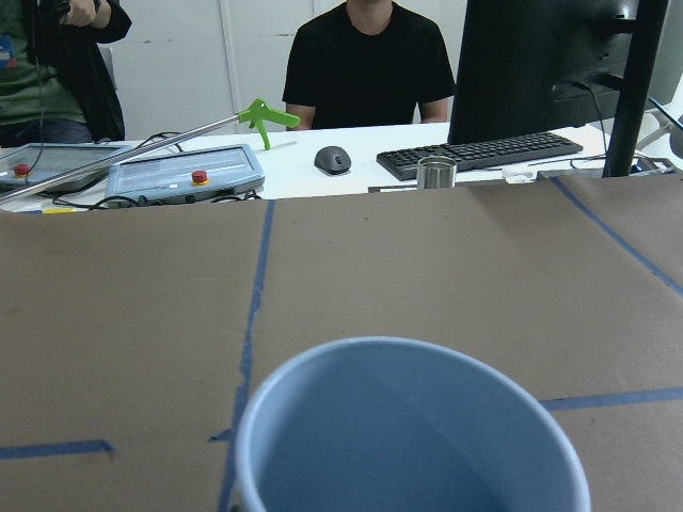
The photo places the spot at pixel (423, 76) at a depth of 1473 millimeters.
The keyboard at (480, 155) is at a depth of 1045 millimeters.
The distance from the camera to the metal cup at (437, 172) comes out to 718 millimeters.
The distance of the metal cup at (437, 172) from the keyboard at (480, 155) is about 373 millimeters.
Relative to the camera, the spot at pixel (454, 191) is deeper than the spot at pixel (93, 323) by 229 millimeters.
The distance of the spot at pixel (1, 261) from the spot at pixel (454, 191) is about 562 millimeters.
